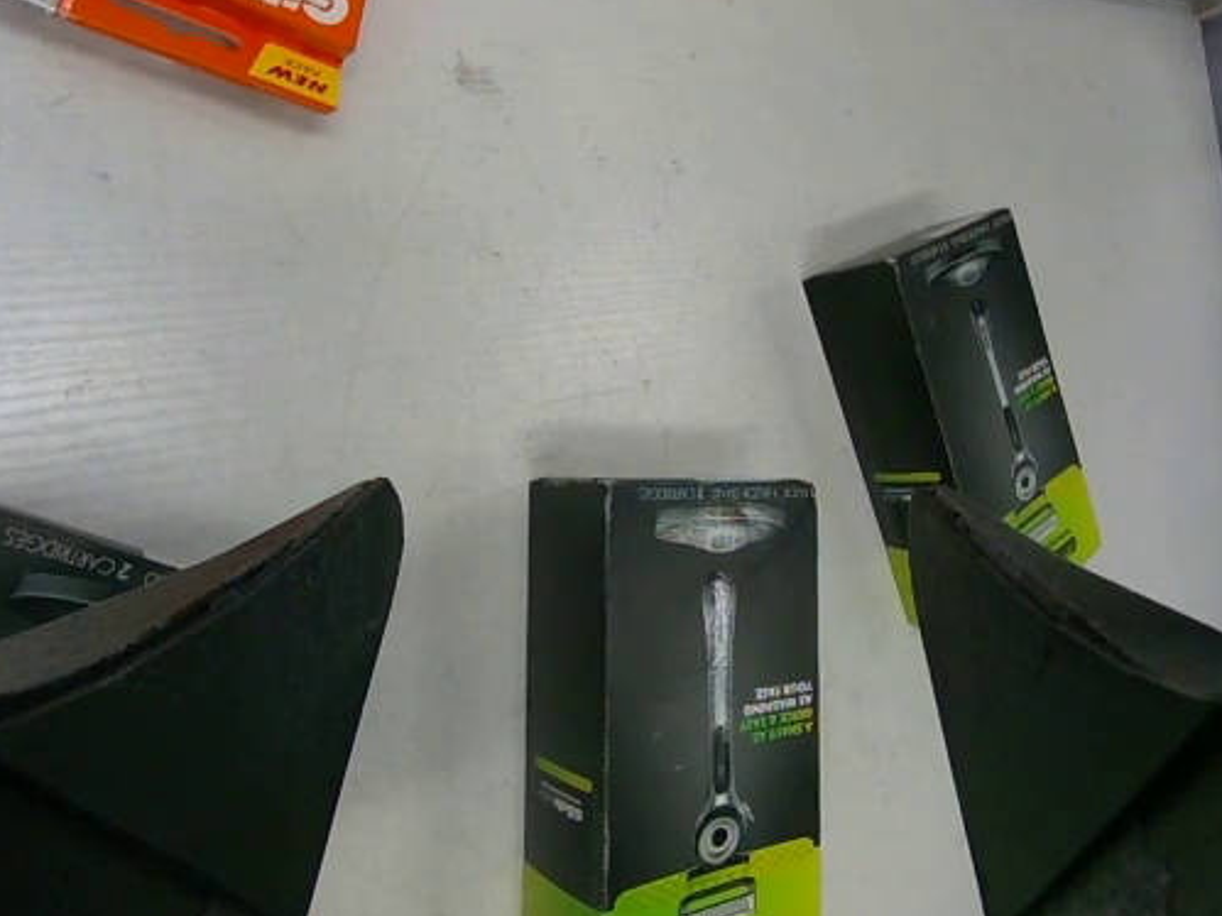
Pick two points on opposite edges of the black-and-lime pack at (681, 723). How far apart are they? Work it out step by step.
Physical span ≈ 10.7 cm
Edges: (527, 723), (816, 723)
Span in pixels = 816 − 527 = 289 px
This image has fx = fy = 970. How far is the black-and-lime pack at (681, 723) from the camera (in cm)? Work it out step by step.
Depth = focal length × physical span ÷ span in pixels = 970 × 10.7 ÷ 289 = 35.9 cm
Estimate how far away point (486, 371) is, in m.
0.35
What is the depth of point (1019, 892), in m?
0.10
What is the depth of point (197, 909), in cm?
8.9
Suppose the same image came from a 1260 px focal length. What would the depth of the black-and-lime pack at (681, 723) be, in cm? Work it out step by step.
Depth = focal length × physical span ÷ span in pixels = 1260 × 10.7 ÷ 289 = 46.7 cm
